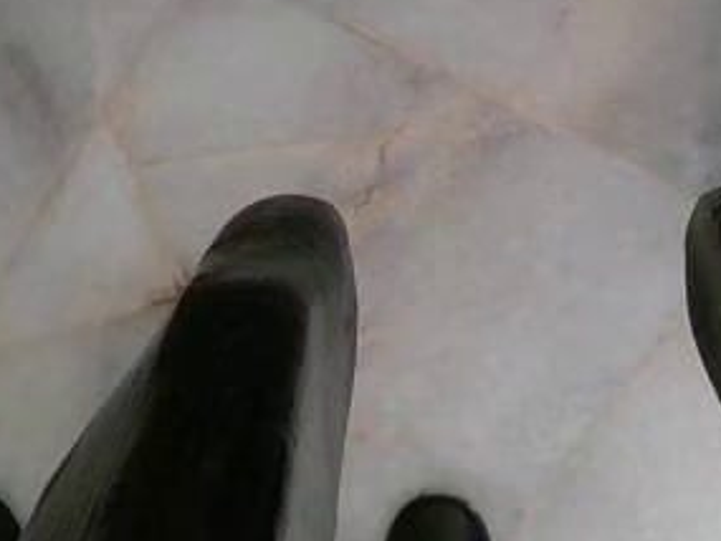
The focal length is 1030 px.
(1) Report the depth value at point (621, 206). Tell me briefly.
Solution: Roughly 66.9 centimeters.
(2) Judge whether point (16, 115) lies more than 45 centimeters away from the camera.
Solution: Yes
(3) How far does point (494, 529) lie from the point of view of this shot? Tell me briefly.
Solution: Close to 65.0 centimeters.
(4) distance camera point (494, 501)
Answer in a sentence.
Solution: It's 65.2 centimeters away.
(5) Kindly provide the distance between point (16, 115) and point (537, 438). Tell me briefly.
Solution: Approximately 42.8 centimeters.
(6) Determine the distance from point (494, 501) to point (656, 486). Tell me briefly.
Solution: roughly 10.1 centimeters
